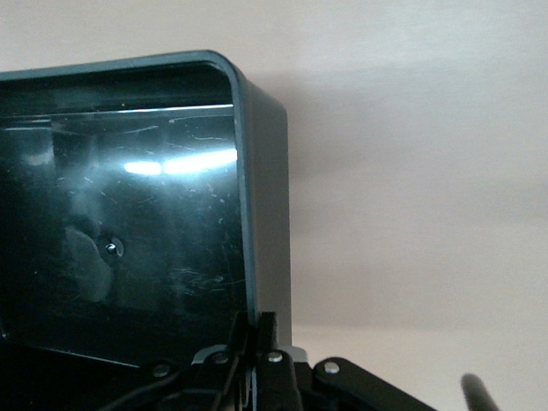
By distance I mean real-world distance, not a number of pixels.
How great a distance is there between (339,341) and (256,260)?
28.5 centimetres

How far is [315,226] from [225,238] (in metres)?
0.119

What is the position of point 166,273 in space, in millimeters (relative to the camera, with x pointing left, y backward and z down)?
(83, -262, 52)

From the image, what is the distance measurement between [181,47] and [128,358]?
0.884ft

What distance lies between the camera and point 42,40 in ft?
1.021

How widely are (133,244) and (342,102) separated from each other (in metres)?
0.206

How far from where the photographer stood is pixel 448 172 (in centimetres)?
29.7

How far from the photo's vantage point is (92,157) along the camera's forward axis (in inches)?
9.68

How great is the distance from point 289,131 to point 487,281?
0.240 meters

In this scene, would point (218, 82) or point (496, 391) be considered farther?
point (496, 391)

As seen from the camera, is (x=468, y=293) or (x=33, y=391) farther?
(x=468, y=293)

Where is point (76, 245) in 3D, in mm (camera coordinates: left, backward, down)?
(160, -277, 32)

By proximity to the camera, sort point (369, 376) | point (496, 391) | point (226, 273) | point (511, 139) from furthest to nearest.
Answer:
point (496, 391)
point (511, 139)
point (226, 273)
point (369, 376)

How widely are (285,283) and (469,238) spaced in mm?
215

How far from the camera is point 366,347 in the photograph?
1.219ft

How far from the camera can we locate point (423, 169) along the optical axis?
0.982 ft

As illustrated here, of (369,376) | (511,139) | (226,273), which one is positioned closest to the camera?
(369,376)

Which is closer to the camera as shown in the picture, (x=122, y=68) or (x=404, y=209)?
(x=122, y=68)

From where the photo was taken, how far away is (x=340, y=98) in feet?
0.951

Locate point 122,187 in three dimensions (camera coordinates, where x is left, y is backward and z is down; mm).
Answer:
(110, -248, -13)

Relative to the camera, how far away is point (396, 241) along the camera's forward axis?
326 millimetres

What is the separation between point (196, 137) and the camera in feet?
0.724

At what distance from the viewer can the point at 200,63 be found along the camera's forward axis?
0.120 meters
